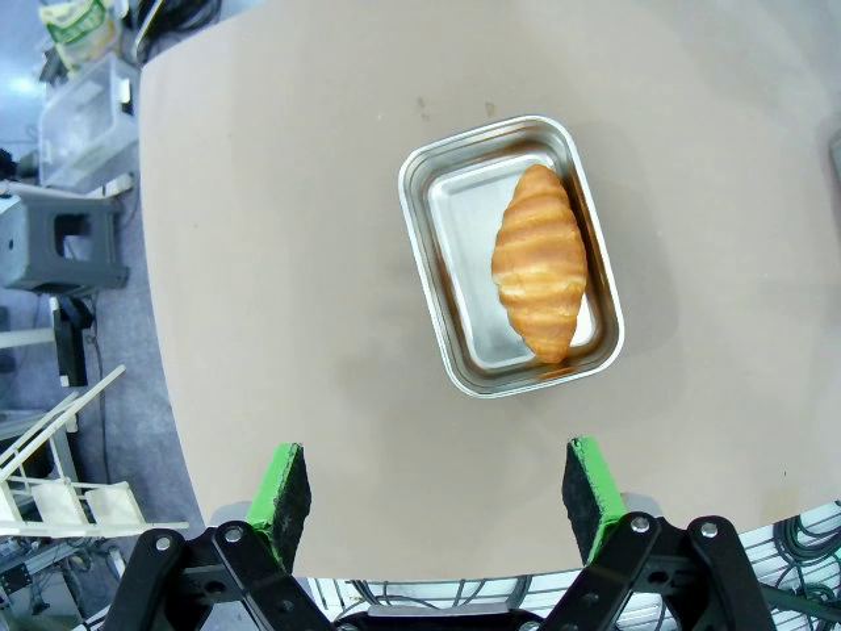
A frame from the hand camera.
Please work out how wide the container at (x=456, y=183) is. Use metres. About 0.128 m
